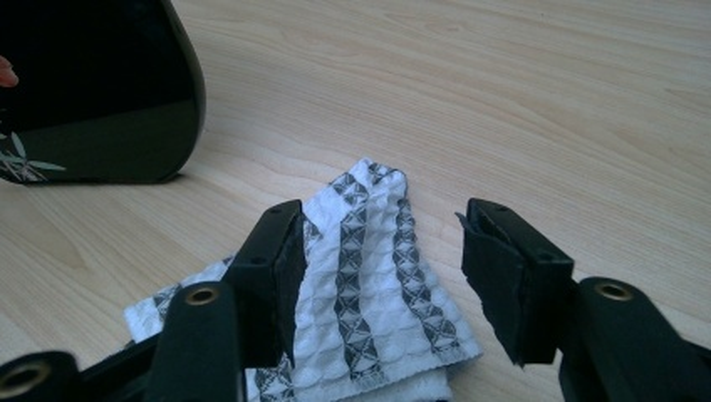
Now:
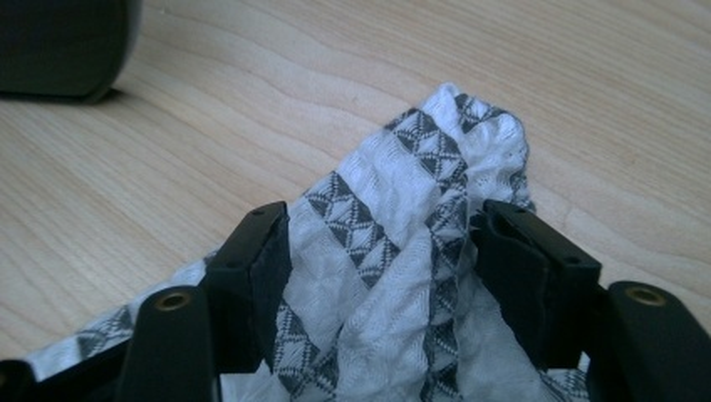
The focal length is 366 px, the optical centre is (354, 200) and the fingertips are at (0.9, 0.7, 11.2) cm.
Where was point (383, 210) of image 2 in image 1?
[324, 227]
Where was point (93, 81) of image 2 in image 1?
[168, 167]
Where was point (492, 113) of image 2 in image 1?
[389, 171]
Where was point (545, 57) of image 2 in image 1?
[432, 141]
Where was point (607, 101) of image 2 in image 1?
[468, 163]
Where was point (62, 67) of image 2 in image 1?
[149, 162]
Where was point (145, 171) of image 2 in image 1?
[190, 219]
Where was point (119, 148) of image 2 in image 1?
[176, 207]
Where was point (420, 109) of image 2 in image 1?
[347, 172]
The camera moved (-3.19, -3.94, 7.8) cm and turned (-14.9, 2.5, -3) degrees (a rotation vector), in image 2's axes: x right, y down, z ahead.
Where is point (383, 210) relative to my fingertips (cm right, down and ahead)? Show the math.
In image 1: (324, 227)
Lens distortion: small
With the camera's turn undone = (324, 227) rotated by (14.9, -2.5, 3) degrees = (308, 129)
Disparity in y = 129 − 210 = -81 px
Pixels from centre = 129 − 200 = -71 px
Depth = (focal length × move down − pixels from centre × move ahead) ÷ disparity = (366 × (-3.94) − (-71) × 7.8) ÷ (-81) = (-1442.04 − (-553.8)) ÷ (-81) = -888.24 ÷ (-81) = 11.0 cm
Right of the camera = (x − centre x) × depth ÷ focal length = (383 − 354) × 11.0 ÷ 366 = 0.9 cm
Down from the camera = (y − centre y) × depth ÷ focal length = (210 − 200) × 11.0 ÷ 366 = 0.3 cm
From the fingertips = (right, down, depth) − fingertips = (0.9, 0.3, 11.0) − (0.9, 0.7, 11.2) = (0.0, -0.4, -0.2) cm
Between the fingers? yes
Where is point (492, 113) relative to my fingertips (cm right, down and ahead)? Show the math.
In image 1: (389, 171)
Lens distortion: small
With the camera's turn undone = (389, 171) rotated by (14.9, -2.5, 3) degrees = (379, 73)
Disparity in x = 379 − 492 = -113 px
Pixels from centre = 379 − 354 = 25 px
Depth = (focal length × move right − pixels from centre × move ahead) ÷ disparity = (366 × (-3.19) − 25 × 7.8) ÷ (-113) = (-1167.54 − 195) ÷ (-113) = -1362.54 ÷ (-113) = 12.1 cm
Right of the camera = (x − centre x) × depth ÷ focal length = (492 − 354) × 12.1 ÷ 366 = 4.6 cm
Down from the camera = (y − centre y) × depth ÷ focal length = (113 − 200) × 12.1 ÷ 366 = -2.9 cm
From the fingertips = (right, down, depth) − fingertips = (4.6, -2.9, 12.1) − (0.9, 0.7, 11.2) = (3.7, -3.6, 0.9) cm
Between the fingers? no
